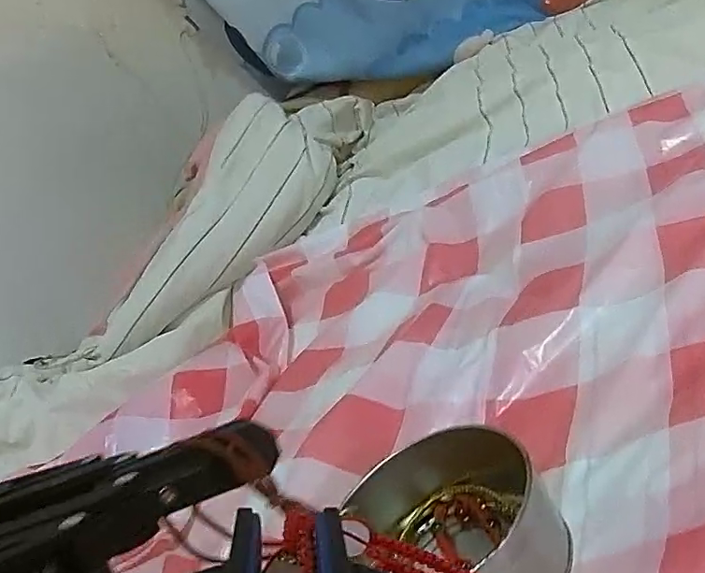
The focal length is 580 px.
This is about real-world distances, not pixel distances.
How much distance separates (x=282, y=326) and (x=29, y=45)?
104.5cm

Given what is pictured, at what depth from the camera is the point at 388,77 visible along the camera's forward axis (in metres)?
0.98

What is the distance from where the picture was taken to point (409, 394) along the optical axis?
14.14 inches

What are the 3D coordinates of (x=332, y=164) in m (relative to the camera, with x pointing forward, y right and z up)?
(0.891, -0.029, 0.191)

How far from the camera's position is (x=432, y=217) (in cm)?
55.6

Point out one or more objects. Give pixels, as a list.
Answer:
- red braided bracelet (426, 565)

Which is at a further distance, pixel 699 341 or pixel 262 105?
pixel 262 105

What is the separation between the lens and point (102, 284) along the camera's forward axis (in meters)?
1.07

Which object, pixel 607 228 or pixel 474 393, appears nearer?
pixel 474 393

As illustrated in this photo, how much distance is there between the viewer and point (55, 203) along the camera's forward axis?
1048mm

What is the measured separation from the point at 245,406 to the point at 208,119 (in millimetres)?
976

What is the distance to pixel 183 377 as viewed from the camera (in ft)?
1.83

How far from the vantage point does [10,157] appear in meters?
1.00

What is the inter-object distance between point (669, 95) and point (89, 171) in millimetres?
1074

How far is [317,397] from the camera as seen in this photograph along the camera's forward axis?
1.400 feet

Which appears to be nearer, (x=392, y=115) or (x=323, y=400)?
(x=323, y=400)

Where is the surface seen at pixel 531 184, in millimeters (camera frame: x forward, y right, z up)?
(489, 158, 93)

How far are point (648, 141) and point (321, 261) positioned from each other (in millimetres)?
359
